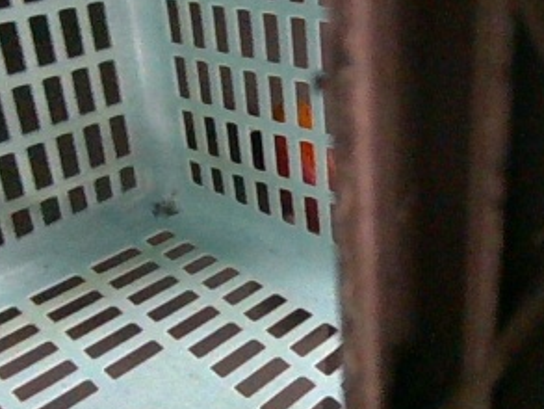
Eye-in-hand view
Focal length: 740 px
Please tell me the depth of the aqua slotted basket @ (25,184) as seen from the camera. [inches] I'd say 13.8 inches.
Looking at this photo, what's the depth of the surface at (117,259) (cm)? Depth: 37.6 centimeters.
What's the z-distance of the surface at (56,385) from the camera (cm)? Its depth is about 31.0 centimeters.
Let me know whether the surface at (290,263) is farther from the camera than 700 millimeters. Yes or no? no
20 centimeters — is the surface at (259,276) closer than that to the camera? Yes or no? no
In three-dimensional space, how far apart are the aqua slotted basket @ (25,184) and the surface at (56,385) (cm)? They're about 9.3 centimeters apart.
